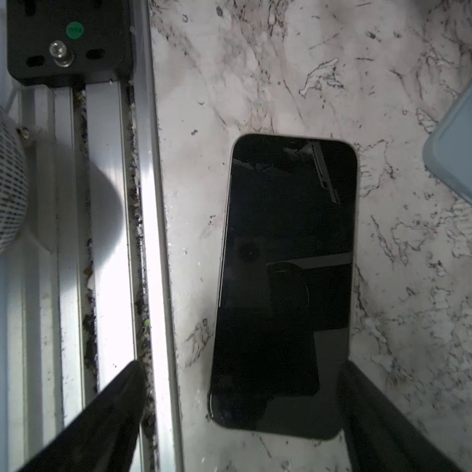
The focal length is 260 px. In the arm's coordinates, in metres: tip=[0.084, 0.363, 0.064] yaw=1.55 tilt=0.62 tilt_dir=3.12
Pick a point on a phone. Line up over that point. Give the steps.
Phone: pixel (283, 307)
Going straight down, the gripper lands at: (239, 342)
Error right in the image: about 0.024 m
Error up in the image: about 0.017 m
Image right, in the arm's axes = (cos(yaw), sin(yaw)) = (cos(1.55), sin(1.55)) = (0.021, 1.000)
Image up, in the arm's axes = (-sin(yaw), cos(yaw)) = (-1.000, 0.021)
Move = error right * image right + error up * image up = 0.024 * (0.021, 1.000) + 0.017 * (-1.000, 0.021) = (-0.016, 0.024) m
Target = tip + move = (0.084, 0.363) + (-0.016, 0.024) = (0.068, 0.387) m
Length of the move = sqrt((-0.016)^2 + 0.024^2) = 0.029 m
Already lined up (within 0.02 m)? 0.029 >= 0.02, so no
